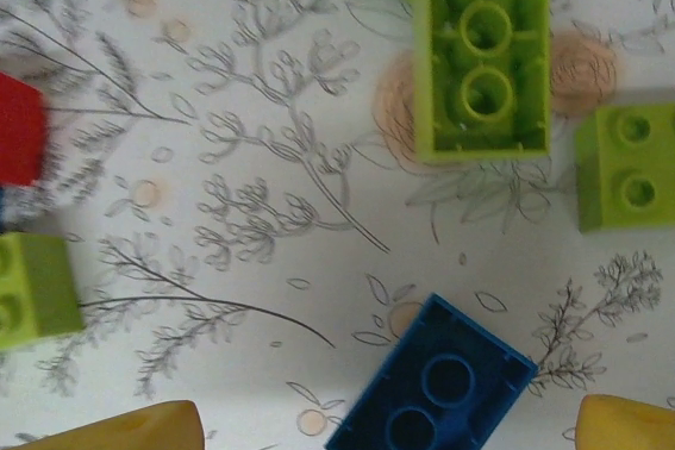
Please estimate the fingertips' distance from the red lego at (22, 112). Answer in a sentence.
From the fingertips, the distance to the red lego at (22, 112) comes to 146 millimeters.

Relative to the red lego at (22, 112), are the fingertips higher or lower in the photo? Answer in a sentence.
The fingertips are lower in the photo.

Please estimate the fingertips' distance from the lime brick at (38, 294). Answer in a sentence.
From the fingertips, the distance to the lime brick at (38, 294) comes to 112 millimeters.

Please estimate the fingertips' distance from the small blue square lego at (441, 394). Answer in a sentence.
From the fingertips, the distance to the small blue square lego at (441, 394) comes to 29 millimeters.

